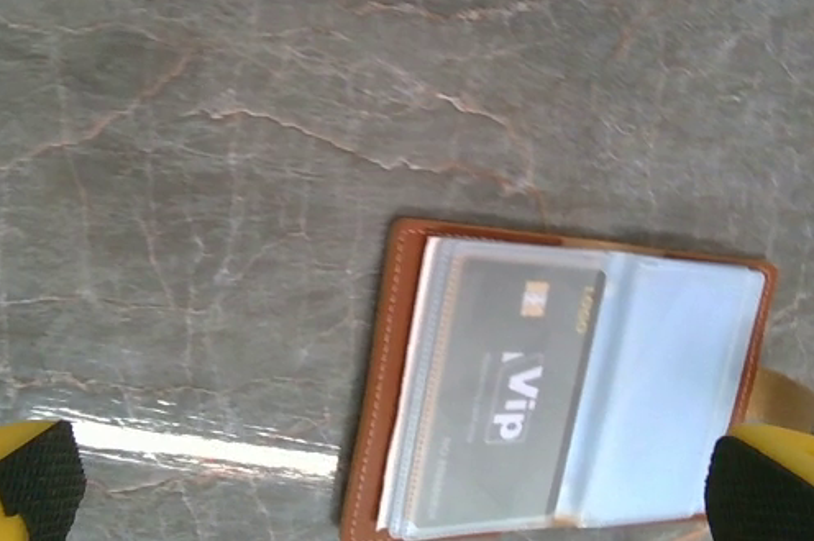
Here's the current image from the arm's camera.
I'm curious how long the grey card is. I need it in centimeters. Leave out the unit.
9.2
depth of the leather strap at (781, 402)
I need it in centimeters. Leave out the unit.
24.5
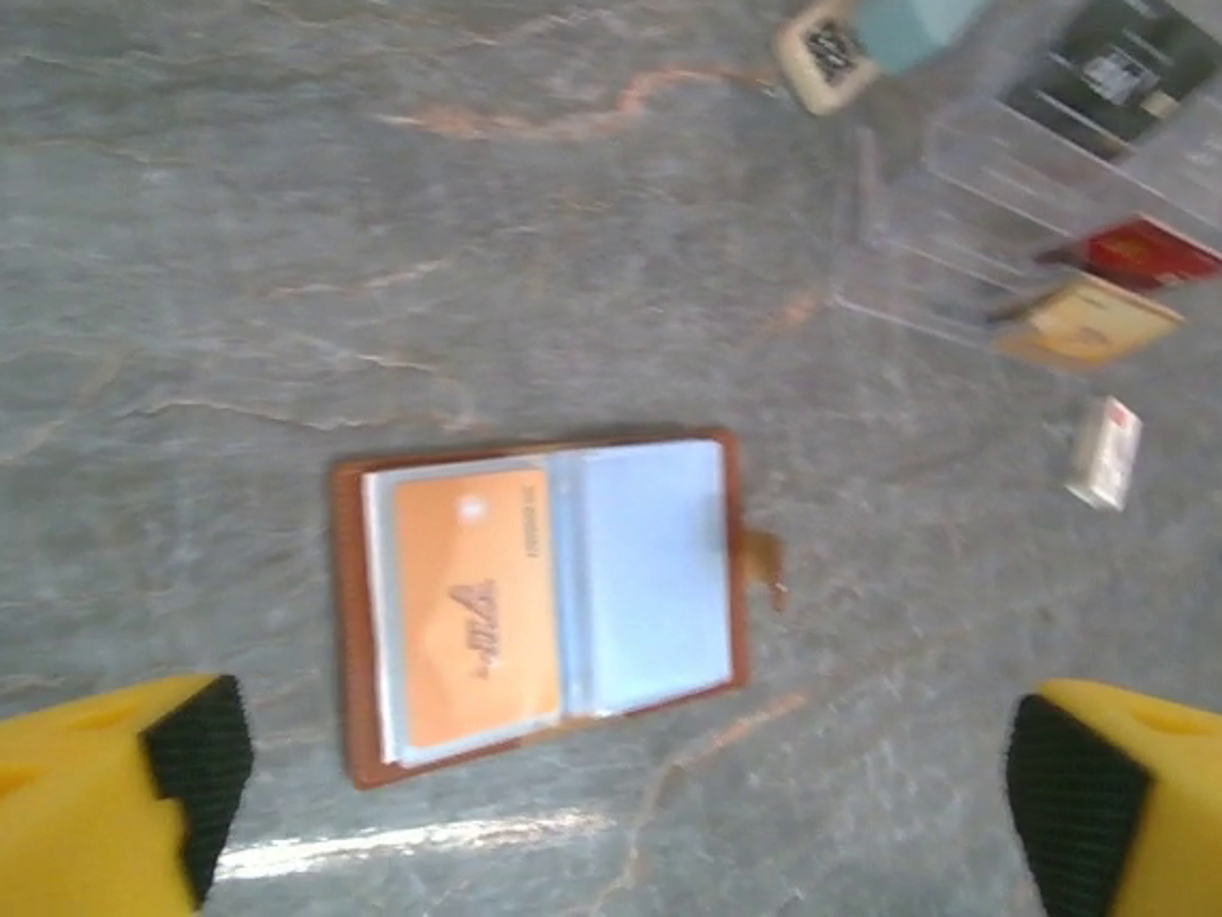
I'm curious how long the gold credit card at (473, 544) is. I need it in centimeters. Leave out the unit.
8.6
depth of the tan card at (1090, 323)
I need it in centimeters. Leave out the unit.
41.6
